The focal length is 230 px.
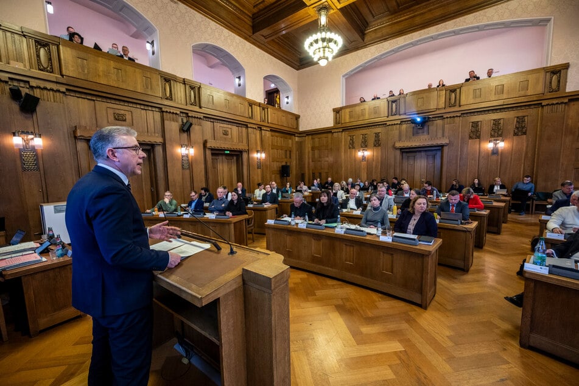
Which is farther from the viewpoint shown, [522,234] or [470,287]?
[522,234]

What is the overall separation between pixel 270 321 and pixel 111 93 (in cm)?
695

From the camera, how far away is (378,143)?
10.3m

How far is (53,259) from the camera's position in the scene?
2646 mm

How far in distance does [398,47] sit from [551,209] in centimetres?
771

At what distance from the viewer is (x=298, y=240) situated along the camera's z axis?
13.3 ft

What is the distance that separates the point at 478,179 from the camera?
27.9ft

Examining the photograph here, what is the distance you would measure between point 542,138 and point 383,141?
488 centimetres

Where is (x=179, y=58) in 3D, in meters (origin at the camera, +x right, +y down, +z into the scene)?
(-3.38, -4.15, 7.15)

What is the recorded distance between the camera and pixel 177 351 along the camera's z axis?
6.98 ft

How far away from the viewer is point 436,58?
9.91 meters

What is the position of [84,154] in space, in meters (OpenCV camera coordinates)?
(-4.76, -0.90, 5.38)

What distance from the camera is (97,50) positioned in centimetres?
555

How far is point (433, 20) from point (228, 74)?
29.2ft

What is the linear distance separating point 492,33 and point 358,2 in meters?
5.38

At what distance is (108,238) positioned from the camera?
3.63ft

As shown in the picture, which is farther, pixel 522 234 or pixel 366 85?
pixel 366 85

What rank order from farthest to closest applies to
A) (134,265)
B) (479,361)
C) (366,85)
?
(366,85) > (479,361) > (134,265)

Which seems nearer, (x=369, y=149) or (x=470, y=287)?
(x=470, y=287)

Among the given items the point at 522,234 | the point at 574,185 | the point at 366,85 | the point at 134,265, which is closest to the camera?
the point at 134,265

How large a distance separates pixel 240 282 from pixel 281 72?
1167 cm

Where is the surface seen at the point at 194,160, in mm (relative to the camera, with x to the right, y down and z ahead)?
(-3131, -1074, 7648)

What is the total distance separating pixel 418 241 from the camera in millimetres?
2947
